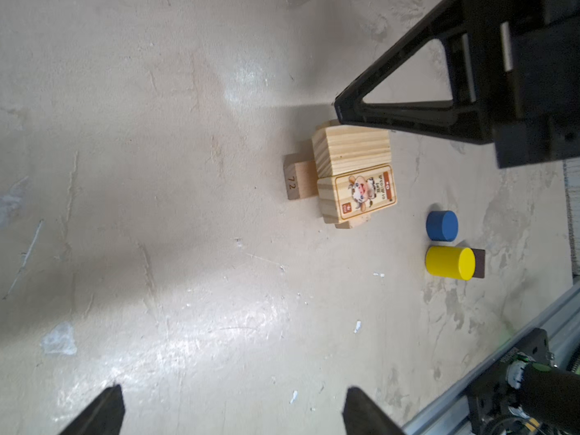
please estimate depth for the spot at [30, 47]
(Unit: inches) Looks like 4.7 in.
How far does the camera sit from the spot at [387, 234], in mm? Looks like 290 mm.
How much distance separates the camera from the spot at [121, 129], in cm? It's 14.6 cm away.
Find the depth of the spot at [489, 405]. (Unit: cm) Depth: 37.7 cm.
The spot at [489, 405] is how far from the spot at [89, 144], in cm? It comes to 48.0 cm.
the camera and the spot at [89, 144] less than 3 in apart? nope
